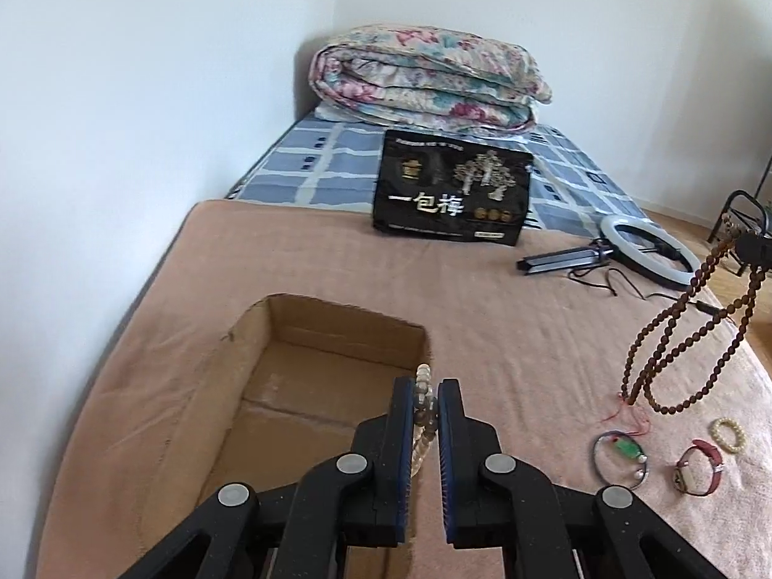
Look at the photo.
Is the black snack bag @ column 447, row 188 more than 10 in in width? No
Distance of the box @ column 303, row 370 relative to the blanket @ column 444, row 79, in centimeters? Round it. 99
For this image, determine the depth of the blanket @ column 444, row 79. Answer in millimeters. 1019
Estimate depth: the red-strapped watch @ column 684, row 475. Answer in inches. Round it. 12
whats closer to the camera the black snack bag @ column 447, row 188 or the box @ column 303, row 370 box
